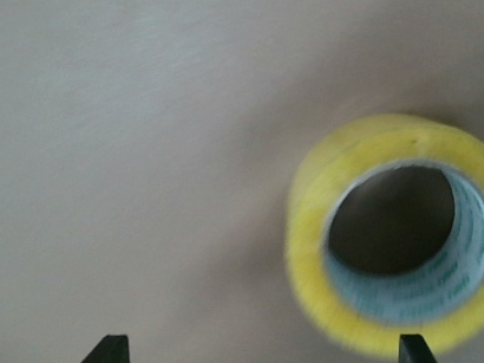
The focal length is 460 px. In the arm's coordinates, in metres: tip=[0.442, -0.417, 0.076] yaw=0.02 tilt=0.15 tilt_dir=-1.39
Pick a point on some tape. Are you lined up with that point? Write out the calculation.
Tape: at (309, 237)
Where the gripper would land: (270, 249)
Error right in the image ≈ 0.019 m
Error up in the image ≈ 0.029 m
Image right, in the arm's axes = (cos(yaw), sin(yaw)) = (cos(0.02), sin(0.02)) = (1.000, 0.020)
Image up, in the arm's axes = (-sin(yaw), cos(yaw)) = (-0.020, 1.000)
Move = error right × image right + error up × image up = 0.019 × (1.000, 0.020) + 0.029 × (-0.020, 1.000) = (0.018, 0.029) m
New position = tip + move = (0.442, -0.417) + (0.018, 0.029) = (0.460, -0.388) m
Length of the move = √(0.018² + 0.029²) = 0.034 m
Lined up (within 0.02 m)? 0.034 ≥ 0.02, so no
